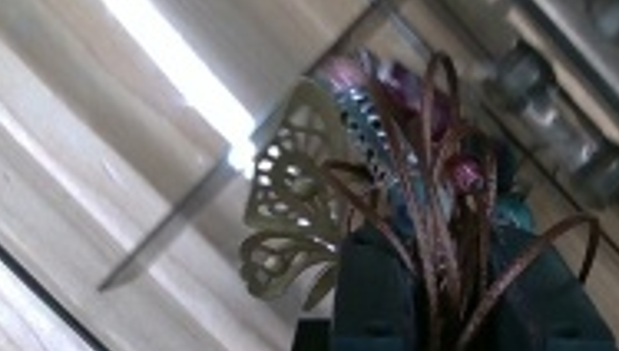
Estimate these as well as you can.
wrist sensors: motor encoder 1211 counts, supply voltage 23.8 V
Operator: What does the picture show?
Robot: A dark gripper holds a bundle of brown cords with a gold-toned filigree butterfly and colourful beads above a pale wooden surface.
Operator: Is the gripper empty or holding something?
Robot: Holding something
Operator: Work out whether the spot at pixel x=465, y=253 or the spot at pixel x=220, y=269 is the more distant one. Answer in a sentence.
Robot: As for the spot at pixel x=465, y=253 and the spot at pixel x=220, y=269, the farther away is the spot at pixel x=220, y=269.
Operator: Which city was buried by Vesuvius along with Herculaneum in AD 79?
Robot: Pompeii
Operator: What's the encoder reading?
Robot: 1211 counts
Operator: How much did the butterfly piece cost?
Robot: I can't tell its price from the photo.
Operator: Report the depth value at the spot at pixel x=173, y=84. Answer in a sentence.
Robot: The estimated depth of the spot at pixel x=173, y=84 from the camera is 16.1 centimetres.
Operator: What is the distance between the camera and the filigree butterfly charm at x=292, y=200? Answer in a sentence.
Robot: Measured from the camera, the filigree butterfly charm at x=292, y=200 is 15.5 centimetres away.
